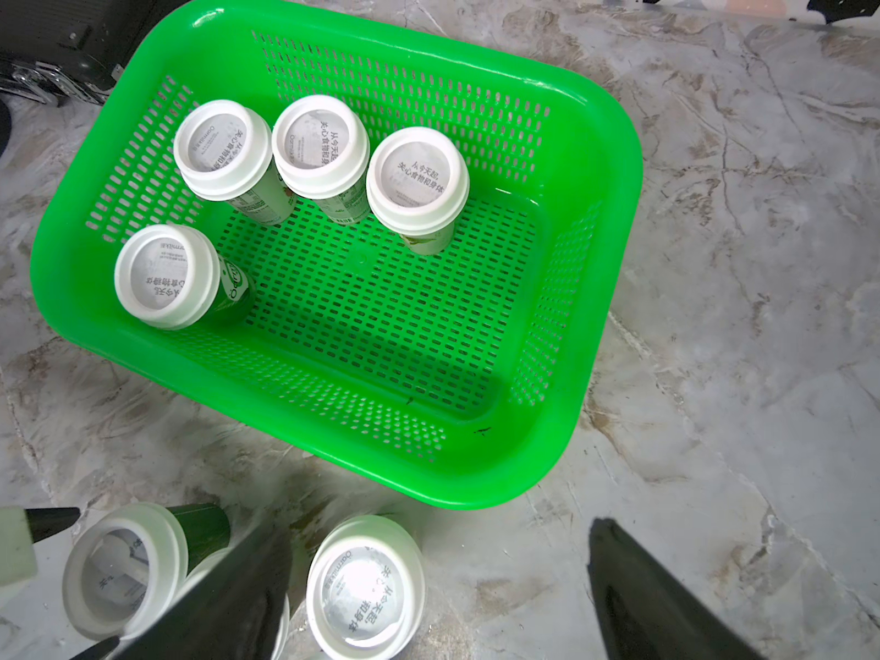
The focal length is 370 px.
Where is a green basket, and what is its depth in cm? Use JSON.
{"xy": [619, 182], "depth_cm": 22.7}
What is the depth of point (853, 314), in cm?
29.0
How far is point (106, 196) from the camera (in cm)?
27.0
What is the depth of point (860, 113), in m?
0.322
